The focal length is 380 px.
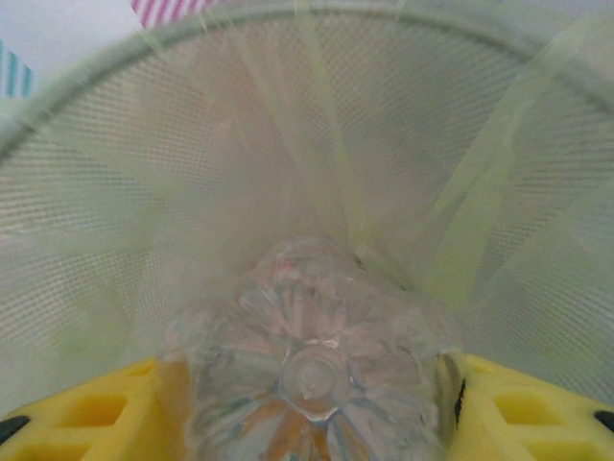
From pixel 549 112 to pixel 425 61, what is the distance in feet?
0.17

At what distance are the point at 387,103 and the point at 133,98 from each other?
11.4 cm

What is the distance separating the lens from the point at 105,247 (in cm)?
19.6

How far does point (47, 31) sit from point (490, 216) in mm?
304

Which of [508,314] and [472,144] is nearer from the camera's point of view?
[472,144]

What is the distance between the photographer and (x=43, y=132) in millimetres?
147

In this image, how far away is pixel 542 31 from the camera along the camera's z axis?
0.13 meters

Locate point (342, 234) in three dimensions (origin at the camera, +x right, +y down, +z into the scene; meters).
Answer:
(0.033, 0.002, 0.305)

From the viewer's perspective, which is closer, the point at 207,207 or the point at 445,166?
the point at 445,166

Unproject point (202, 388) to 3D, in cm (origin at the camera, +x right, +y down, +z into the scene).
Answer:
(-1.9, 3.0, 7.1)

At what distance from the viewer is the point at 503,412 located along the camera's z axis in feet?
0.22

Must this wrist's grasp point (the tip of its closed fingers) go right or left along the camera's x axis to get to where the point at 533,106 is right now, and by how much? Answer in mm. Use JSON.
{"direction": "right", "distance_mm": 86}

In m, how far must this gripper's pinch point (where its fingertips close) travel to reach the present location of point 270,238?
0.22

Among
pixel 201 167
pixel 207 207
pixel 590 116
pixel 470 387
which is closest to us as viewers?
pixel 470 387

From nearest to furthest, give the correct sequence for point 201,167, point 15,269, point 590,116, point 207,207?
point 590,116 → point 15,269 → point 201,167 → point 207,207

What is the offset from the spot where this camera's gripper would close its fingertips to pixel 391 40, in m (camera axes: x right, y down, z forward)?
(0.035, -0.113, 0.060)

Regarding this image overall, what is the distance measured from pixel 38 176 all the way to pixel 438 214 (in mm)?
204

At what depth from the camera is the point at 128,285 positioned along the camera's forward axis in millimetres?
223

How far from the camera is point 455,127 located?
171 mm

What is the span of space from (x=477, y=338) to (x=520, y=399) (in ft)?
0.69

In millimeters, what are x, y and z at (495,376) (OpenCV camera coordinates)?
(36, 27, 70)

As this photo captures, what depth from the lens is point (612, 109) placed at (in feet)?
0.42

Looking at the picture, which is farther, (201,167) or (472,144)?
(201,167)

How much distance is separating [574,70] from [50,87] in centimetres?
19.4

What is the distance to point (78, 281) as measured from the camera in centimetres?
18.7

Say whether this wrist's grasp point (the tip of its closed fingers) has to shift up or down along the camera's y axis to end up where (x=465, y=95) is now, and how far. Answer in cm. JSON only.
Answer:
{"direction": "up", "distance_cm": 9.2}

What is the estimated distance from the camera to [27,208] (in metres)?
0.15
